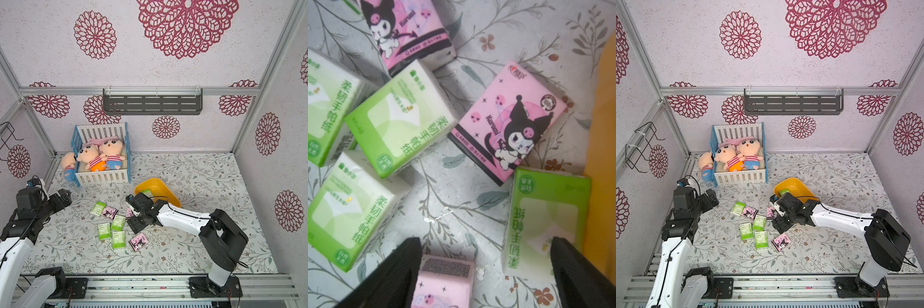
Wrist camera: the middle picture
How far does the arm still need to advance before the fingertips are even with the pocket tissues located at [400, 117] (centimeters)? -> 6.2
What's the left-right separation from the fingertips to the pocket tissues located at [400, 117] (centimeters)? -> 6.4 to the left
